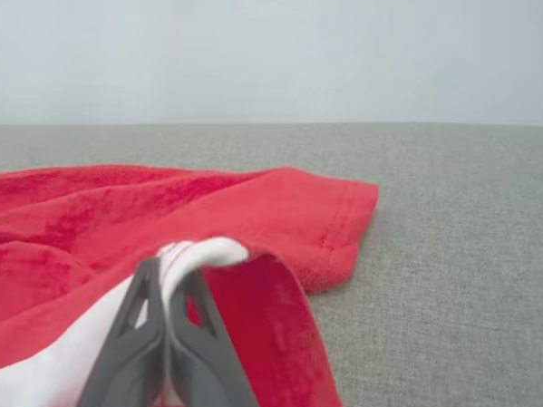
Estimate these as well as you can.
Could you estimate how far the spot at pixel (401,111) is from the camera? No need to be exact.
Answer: 57 cm
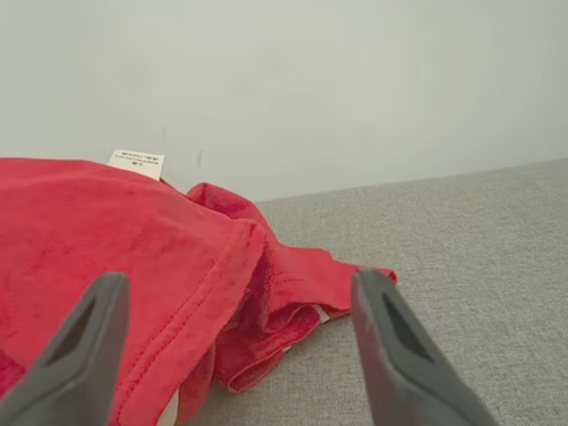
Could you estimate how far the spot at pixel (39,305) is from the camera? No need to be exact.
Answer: 19 cm
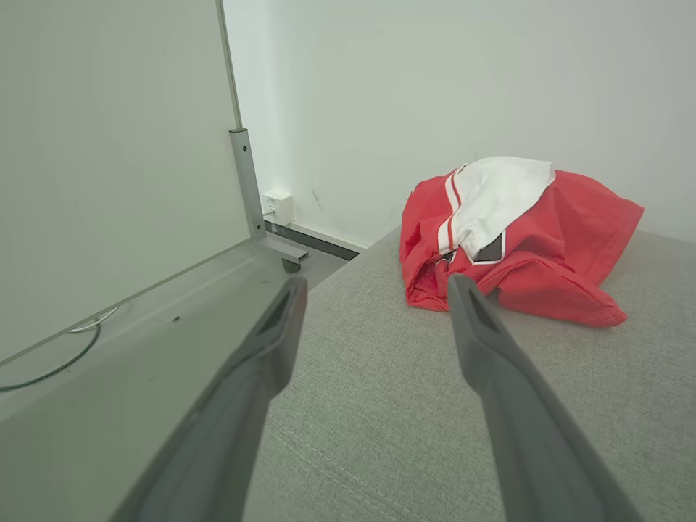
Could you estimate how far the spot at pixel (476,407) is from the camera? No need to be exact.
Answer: 24 cm
